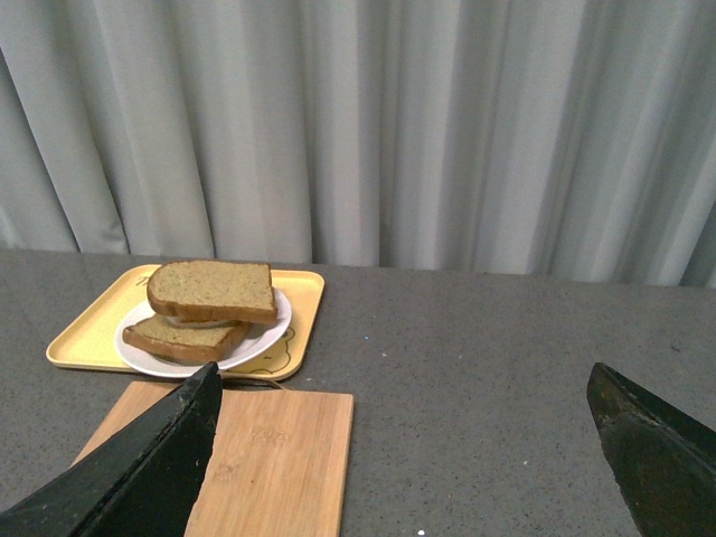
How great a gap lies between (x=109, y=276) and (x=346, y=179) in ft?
1.315

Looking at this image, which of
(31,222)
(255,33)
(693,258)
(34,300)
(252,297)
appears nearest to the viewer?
(252,297)

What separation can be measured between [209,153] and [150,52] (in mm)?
149

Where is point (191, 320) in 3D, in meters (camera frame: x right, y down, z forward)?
(-0.185, 0.052, 0.493)

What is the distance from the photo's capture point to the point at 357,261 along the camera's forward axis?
2.384 feet

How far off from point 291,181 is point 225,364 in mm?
299

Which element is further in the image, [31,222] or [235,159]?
[31,222]

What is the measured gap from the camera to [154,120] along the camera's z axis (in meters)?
0.610

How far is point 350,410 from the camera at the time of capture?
438 mm

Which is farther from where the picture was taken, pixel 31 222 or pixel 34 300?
pixel 31 222

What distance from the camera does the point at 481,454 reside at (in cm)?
41.2

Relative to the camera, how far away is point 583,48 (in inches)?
21.70

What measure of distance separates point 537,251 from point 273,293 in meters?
0.423

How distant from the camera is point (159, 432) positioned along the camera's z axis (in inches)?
2.96

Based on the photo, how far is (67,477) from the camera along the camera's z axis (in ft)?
0.215

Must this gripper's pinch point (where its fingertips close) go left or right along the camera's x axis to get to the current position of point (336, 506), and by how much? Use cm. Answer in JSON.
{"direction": "left", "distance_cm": 2.5}

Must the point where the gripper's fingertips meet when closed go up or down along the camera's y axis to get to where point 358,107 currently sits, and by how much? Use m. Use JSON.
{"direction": "up", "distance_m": 0.247}

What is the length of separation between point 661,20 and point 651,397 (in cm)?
62.5

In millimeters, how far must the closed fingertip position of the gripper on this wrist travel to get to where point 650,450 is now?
51

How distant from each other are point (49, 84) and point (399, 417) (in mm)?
633

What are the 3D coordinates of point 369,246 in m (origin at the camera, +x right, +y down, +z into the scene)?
(0.018, -0.044, 0.717)

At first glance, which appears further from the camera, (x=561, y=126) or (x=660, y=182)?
(x=660, y=182)

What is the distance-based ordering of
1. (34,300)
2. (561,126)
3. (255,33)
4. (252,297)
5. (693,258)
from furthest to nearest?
(693,258) > (34,300) > (561,126) > (255,33) > (252,297)

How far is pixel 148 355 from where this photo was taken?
49.4 cm

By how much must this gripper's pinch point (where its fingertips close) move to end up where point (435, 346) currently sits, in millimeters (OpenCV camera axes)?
(87, 66, 447)

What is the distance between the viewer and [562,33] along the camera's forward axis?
1.765ft

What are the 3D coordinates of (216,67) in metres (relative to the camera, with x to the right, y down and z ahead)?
(-0.189, -0.274, 0.588)
